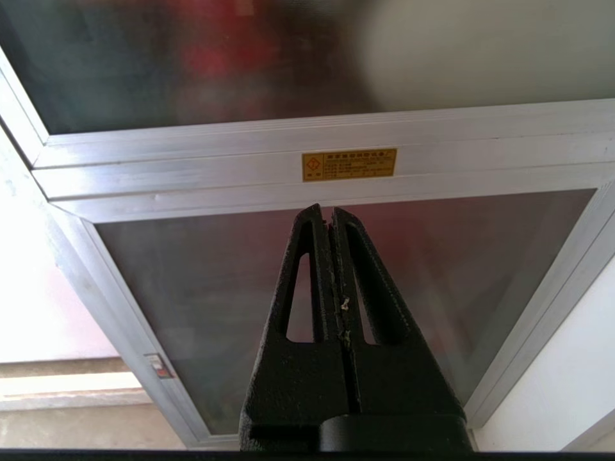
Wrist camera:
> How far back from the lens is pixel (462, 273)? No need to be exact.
54 cm
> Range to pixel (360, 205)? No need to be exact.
44 cm
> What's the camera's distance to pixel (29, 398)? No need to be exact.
100 cm
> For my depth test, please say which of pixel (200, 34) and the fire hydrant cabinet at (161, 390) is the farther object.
the fire hydrant cabinet at (161, 390)
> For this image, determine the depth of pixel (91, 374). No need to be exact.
102 cm
